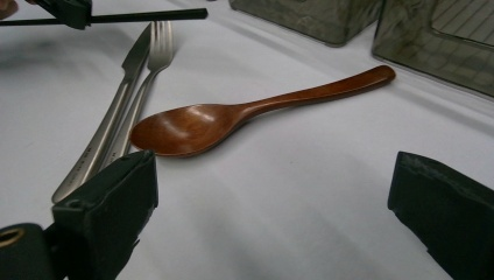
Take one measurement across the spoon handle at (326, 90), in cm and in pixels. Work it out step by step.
Physical size ≈ 10.7 cm
Endpoints: (244, 114), (394, 72)
Apparent size = √((394 - 244)² + (114 - 72)²) = 156 px
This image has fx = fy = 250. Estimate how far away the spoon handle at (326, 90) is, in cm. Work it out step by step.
Distance from the camera = focal length · physical size / apparent size = 250 · 10.7 / 156 = 17.1 cm
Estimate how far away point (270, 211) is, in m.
0.131
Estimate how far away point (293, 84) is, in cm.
18.8
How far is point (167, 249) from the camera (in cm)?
12.7
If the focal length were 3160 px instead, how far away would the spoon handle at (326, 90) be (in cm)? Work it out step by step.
Distance from the camera = focal length · physical size / apparent size = 3160 · 10.7 / 156 = 216.7 cm
